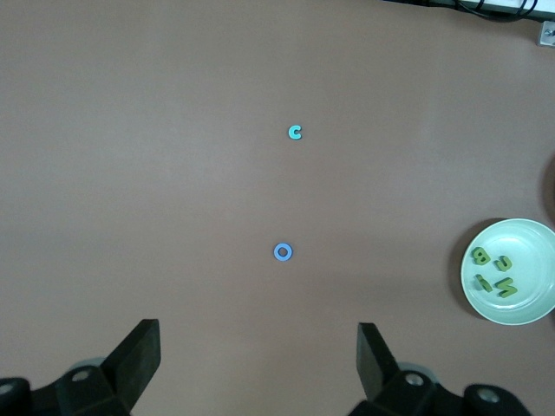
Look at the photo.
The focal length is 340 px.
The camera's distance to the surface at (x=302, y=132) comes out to 618 millimeters.
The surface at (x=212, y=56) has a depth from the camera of 610 millimeters.
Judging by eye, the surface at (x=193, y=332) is 643 millimeters from the camera.
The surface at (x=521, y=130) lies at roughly 617 millimeters from the camera.
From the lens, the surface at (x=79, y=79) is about 613 millimeters away.
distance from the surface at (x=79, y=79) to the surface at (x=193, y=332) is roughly 518 millimeters
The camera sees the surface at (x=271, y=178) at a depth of 624 millimeters.
